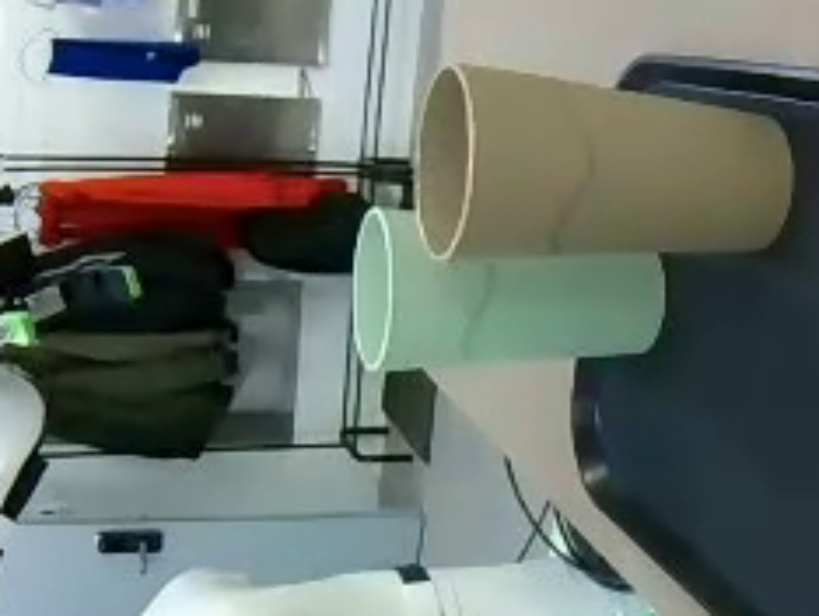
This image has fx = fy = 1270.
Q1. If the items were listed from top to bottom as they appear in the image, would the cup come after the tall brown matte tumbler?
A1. yes

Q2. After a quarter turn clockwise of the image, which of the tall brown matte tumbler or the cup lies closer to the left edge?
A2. the cup

